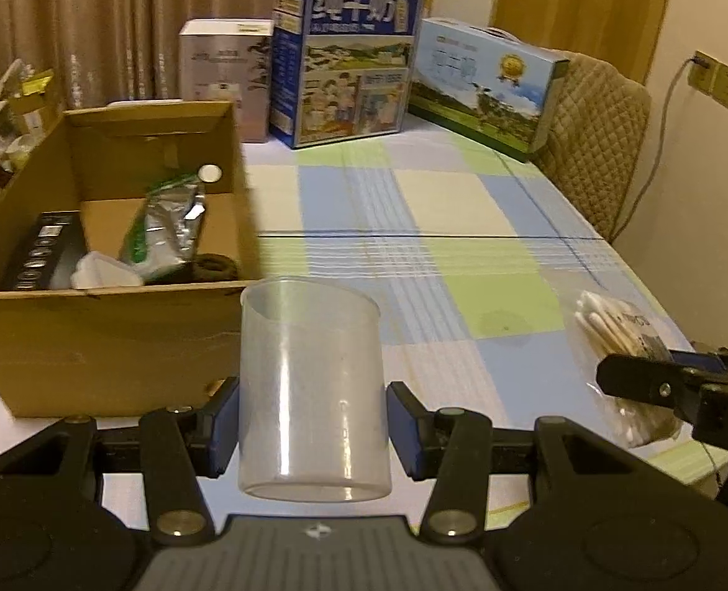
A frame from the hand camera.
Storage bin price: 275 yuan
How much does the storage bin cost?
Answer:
The storage bin costs 275 yuan.
What's the straight distance from pixel <102, 7> over to the checked worktop near <455, 232>? Roughly is fine.
Answer:
The distance from pixel <102, 7> to the checked worktop near <455, 232> is 1553 millimeters.
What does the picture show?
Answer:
A black gripper holds a translucent plastic cup over a table with a checked cloth, with boxes and a chair around it.
Give me the range from the camera to the open cardboard box near <107, 320>. Roughly is fine.
Answer:
The open cardboard box near <107, 320> appears at a camera distance of 246 millimeters.
Check which of pixel <185, 279> and the checked worktop near <455, 232> is farther from the camera.
Answer:
Between pixel <185, 279> and the checked worktop near <455, 232>, the greater distance from the camera belongs to the checked worktop near <455, 232>.
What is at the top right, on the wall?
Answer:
An electrical socket
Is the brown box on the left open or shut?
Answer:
The brown box is open.
